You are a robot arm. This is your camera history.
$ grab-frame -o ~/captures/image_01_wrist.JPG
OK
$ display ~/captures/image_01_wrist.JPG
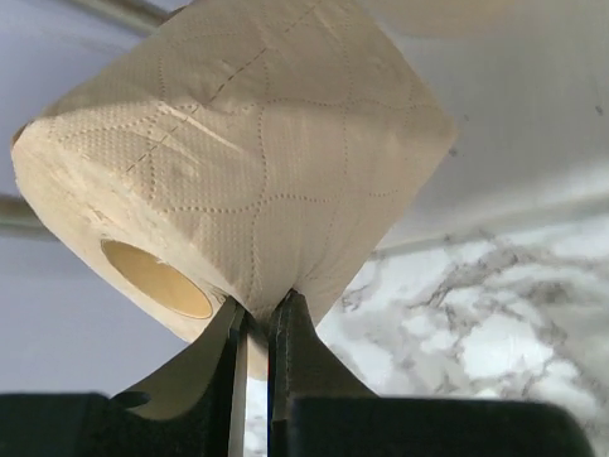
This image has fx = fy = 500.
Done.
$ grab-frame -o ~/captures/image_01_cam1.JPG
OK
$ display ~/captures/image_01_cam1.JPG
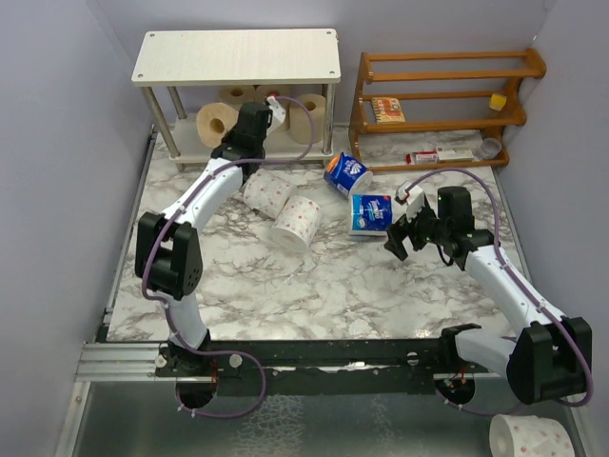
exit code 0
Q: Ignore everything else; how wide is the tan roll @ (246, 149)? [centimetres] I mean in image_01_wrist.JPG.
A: Looks like 13 centimeters.
